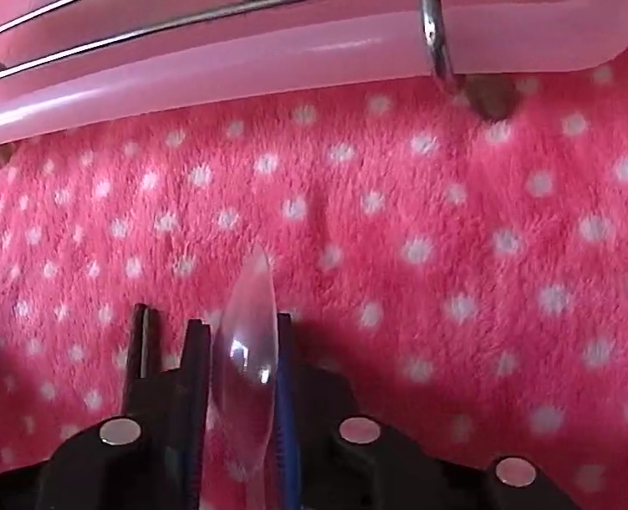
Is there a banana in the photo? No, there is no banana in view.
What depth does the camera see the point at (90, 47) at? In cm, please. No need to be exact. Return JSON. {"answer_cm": 12}
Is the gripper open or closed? Closed on a translucent object
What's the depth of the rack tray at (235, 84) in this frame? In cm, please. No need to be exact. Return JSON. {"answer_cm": 12}
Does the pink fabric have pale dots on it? Yes, it does.
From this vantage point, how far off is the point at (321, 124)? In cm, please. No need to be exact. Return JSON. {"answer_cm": 14}
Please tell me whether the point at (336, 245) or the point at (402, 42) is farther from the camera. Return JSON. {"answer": "point at (336, 245)"}
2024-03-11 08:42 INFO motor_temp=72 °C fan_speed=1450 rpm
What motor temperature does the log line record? 72 °C
